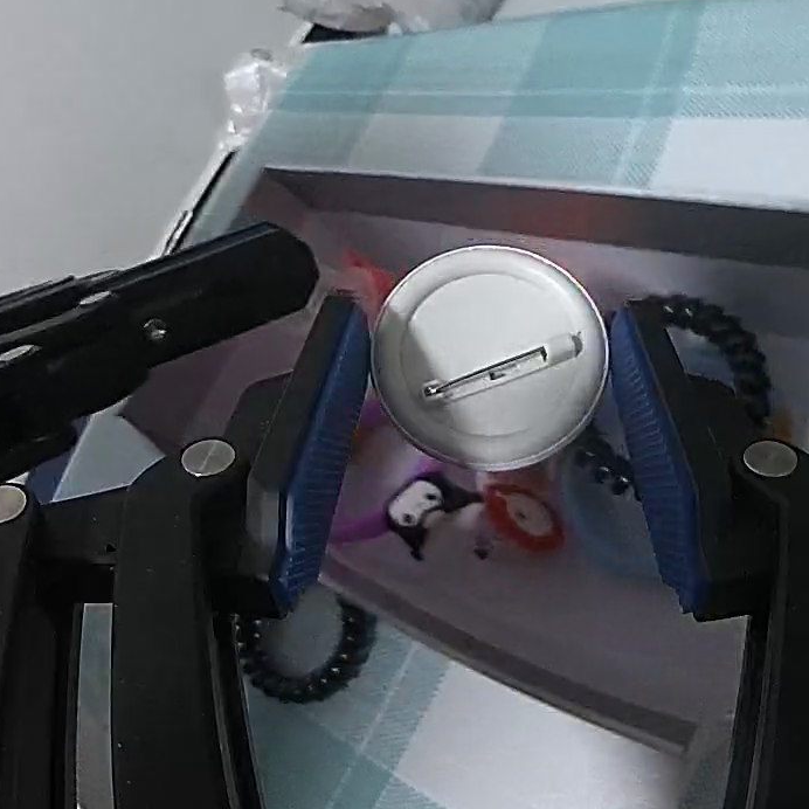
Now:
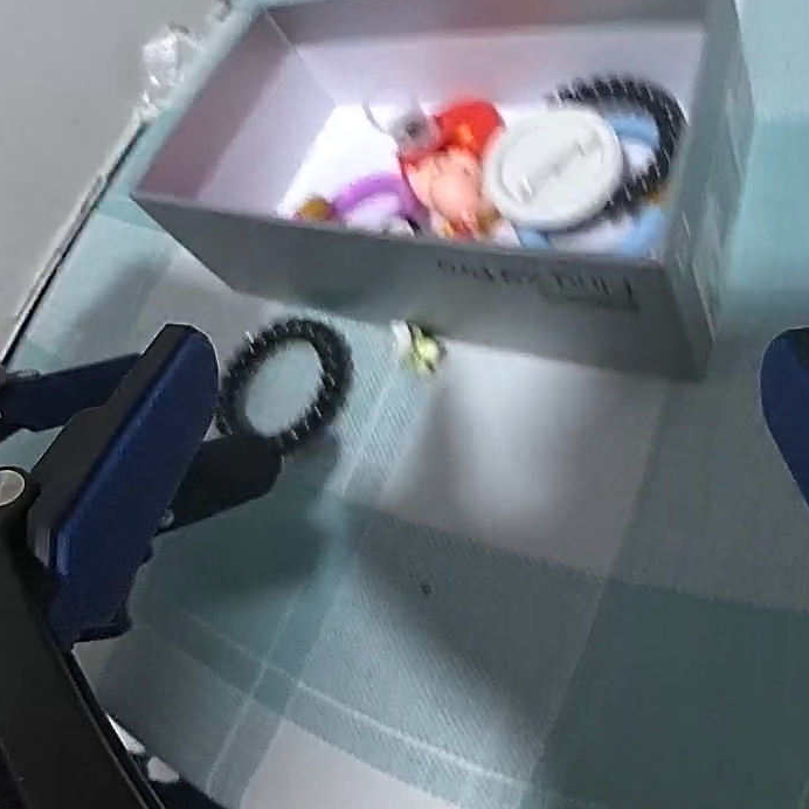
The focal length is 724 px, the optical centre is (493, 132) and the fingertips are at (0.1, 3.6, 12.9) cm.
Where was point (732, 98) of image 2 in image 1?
out of view
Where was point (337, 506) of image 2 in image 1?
[357, 757]
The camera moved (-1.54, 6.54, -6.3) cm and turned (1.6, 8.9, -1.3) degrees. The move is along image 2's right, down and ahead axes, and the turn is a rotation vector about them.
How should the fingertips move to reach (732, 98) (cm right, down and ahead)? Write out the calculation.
In image 1: out of view, so can't triangulate
Depth by eye ≈ 19.4 cm
Right of the camera ≈ 6.7 cm
Down from the camera ≈ -0.9 cm
From the fingertips = (right, down, depth) - fingertips = (6.7, -0.9, 19.4) - (0.1, 3.6, 12.9) = (6.6, -4.5, 6.5) cm
Between the fingers? no
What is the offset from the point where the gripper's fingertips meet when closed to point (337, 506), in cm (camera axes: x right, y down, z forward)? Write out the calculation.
In image 1: (357, 757)
Lens distortion: too large to triangulate
Depth by eye ≈ 19.0 cm
Right of the camera ≈ -4.6 cm
Down from the camera ≈ 11.1 cm
From the fingertips = (right, down, depth) - fingertips = (-4.6, 11.1, 19.0) - (0.1, 3.6, 12.9) = (-4.7, 7.5, 6.1) cm
Between the fingers? no
